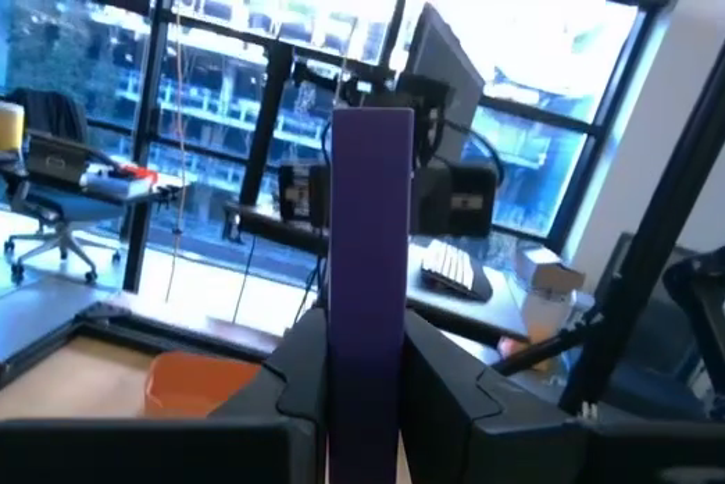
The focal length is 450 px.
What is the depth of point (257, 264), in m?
3.401
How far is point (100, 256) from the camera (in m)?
3.092
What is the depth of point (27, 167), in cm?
179.7
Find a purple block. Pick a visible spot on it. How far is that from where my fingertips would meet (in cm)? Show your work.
Where the fingertips would meet: pixel (362, 333), depth ≈ 11.0 cm
Purple block: pixel (370, 130), depth ≈ 8.0 cm
Ahead = object depth - fingertip depth = 8.0 - 11.0 = -3.0 cm
Right of the fingertips ≈ -0.1 cm
Down from the fingertips ≈ -4.1 cm
Straight-line distance = √(ahead² + right² + down²) = √((-3.0)² + (-0.1)² + (-4.1)²) = 5.1 cm
